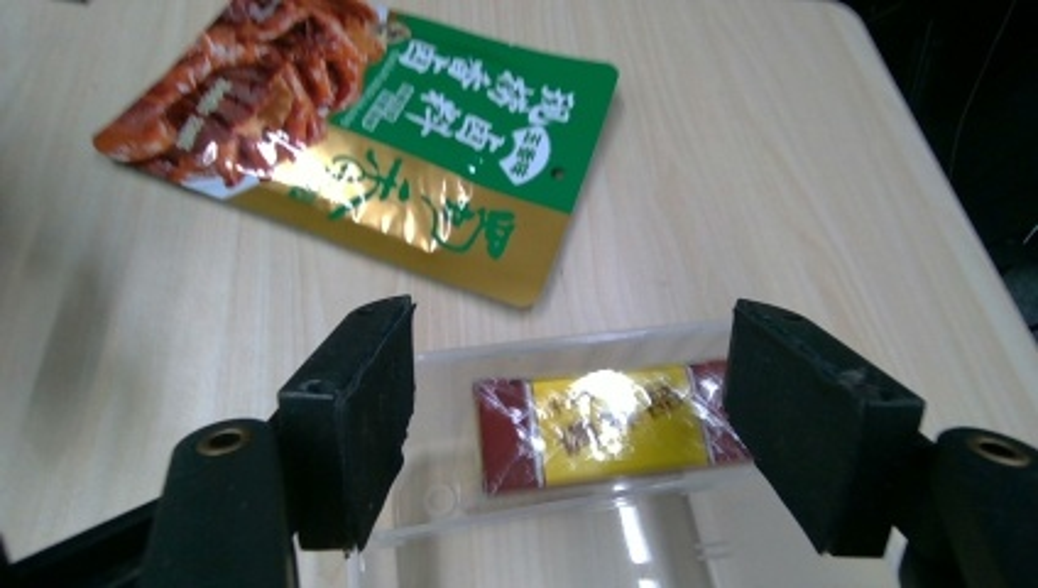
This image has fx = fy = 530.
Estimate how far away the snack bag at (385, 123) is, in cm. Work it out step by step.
True size ≈ 22.5 cm
Endpoints: (186, 54), (579, 192)
Size in pixels = sqrt((579 - 186)^2 + (192 - 54)^2) = 417 px
Distance from the camera = focal length * true size / size in pixels = 530 * 22.5 / 417 = 28.6 cm
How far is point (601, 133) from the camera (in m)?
0.313
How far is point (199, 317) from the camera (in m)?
0.233
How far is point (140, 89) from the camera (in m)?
0.280
